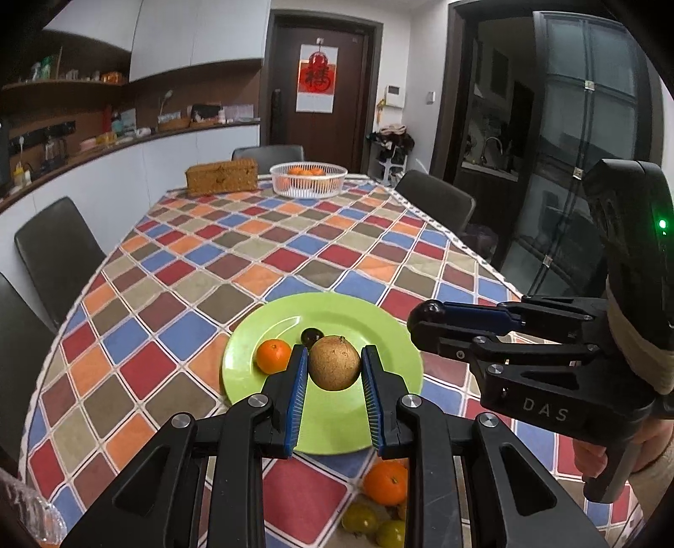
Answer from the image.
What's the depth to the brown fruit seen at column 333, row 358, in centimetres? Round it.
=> 11 cm.
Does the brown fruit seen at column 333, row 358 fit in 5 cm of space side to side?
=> Yep.
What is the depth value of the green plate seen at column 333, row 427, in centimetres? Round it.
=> 22 cm.
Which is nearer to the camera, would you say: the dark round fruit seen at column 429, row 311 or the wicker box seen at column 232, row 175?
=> The dark round fruit.
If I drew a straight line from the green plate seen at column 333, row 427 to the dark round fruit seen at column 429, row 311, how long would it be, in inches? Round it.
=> 6 in.
